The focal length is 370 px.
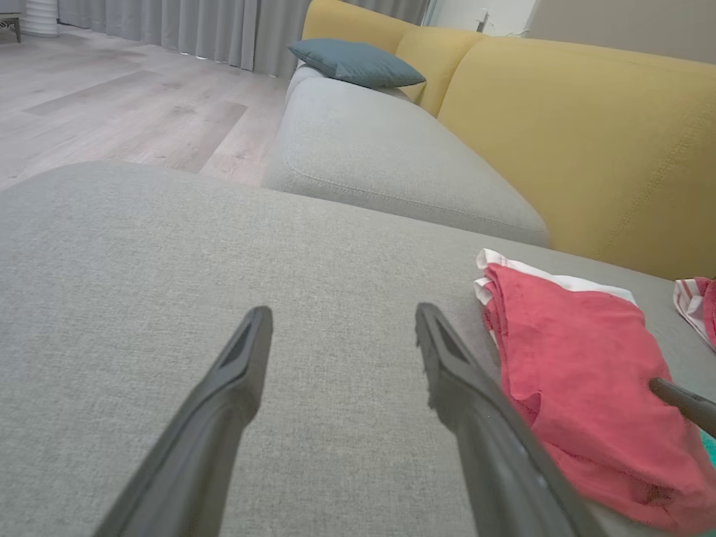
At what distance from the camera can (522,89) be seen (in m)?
1.02

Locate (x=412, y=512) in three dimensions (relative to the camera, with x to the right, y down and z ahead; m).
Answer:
(0.026, 0.116, 0.168)

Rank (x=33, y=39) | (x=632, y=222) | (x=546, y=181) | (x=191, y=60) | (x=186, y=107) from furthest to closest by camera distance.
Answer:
(x=191, y=60) → (x=33, y=39) → (x=186, y=107) → (x=546, y=181) → (x=632, y=222)

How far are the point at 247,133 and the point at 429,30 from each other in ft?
3.86

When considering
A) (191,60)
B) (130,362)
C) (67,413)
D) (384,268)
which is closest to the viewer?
(67,413)

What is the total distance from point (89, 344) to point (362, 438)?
15.7cm

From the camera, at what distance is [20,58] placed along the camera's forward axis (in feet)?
6.07

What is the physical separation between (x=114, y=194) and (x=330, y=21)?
268.1cm

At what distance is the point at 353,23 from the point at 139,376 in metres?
2.86

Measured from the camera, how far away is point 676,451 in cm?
19.7

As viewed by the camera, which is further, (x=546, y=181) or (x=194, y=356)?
(x=546, y=181)

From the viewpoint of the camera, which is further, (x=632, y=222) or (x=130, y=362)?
(x=632, y=222)

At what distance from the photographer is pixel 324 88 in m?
1.21

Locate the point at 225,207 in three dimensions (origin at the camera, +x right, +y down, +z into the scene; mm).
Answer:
(-131, -60, 357)

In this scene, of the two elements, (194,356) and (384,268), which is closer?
(194,356)

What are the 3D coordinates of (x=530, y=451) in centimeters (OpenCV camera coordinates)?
(2.9, 3.1, 6.1)

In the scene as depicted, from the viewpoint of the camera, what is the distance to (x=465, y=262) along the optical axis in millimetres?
380

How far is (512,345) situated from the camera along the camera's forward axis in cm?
22.6

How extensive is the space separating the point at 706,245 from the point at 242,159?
143.3 centimetres

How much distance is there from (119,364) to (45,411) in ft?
0.12

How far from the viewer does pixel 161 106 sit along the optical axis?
1767 mm

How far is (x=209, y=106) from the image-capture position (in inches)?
78.82

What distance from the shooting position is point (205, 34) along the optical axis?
3.16 meters
